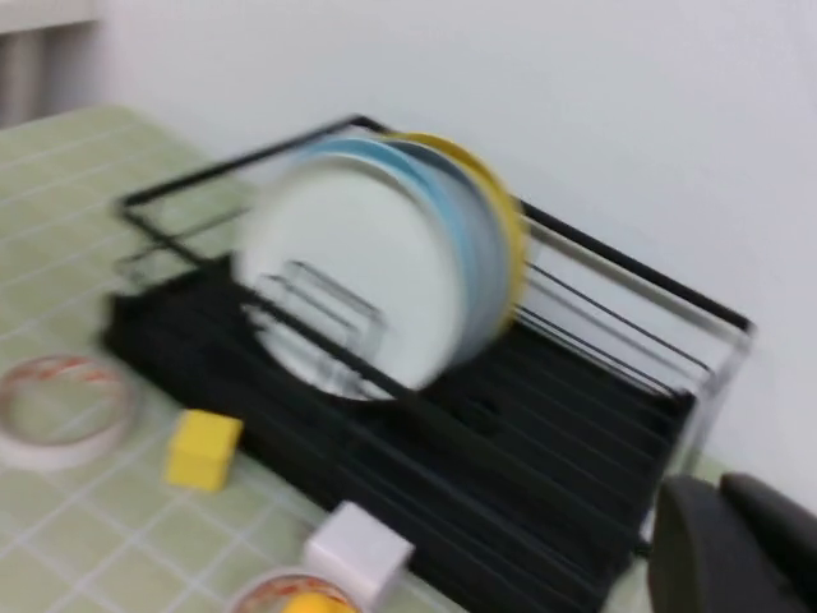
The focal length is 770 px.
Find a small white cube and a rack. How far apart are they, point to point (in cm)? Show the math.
Small white cube: at (352, 549), depth: about 49.8 cm
Rack: at (520, 469), depth: about 44.2 cm
Offset in the image plane: about 11.7 cm
Depth offset = 49.8 - 44.2 = 5.6 cm
Total distance = sqrt(offset in the image plane^2 + depth offset^2) = sqrt(11.7^2 + 5.6^2) = 13.0 cm
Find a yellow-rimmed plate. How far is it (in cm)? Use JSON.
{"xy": [508, 211], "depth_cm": 59.9}
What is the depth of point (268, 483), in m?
0.556
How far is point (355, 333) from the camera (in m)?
0.601
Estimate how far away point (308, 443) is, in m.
0.546
